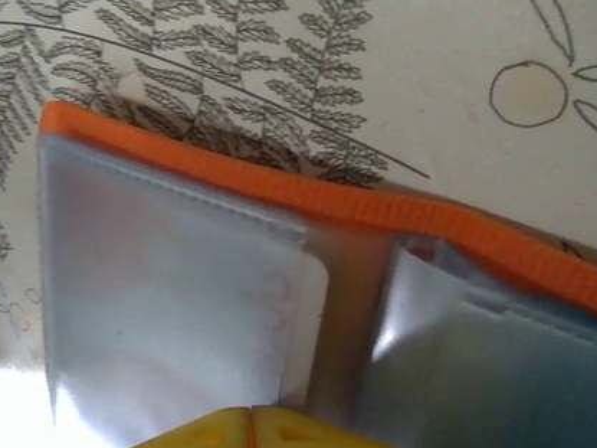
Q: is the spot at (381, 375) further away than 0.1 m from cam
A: No
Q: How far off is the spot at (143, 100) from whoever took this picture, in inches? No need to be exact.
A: 4
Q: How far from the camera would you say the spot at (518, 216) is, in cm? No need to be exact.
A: 7
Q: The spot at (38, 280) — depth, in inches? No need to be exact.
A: 6
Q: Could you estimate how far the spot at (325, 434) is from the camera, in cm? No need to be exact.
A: 8
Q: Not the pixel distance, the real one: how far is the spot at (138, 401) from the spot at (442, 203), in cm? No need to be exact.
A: 7
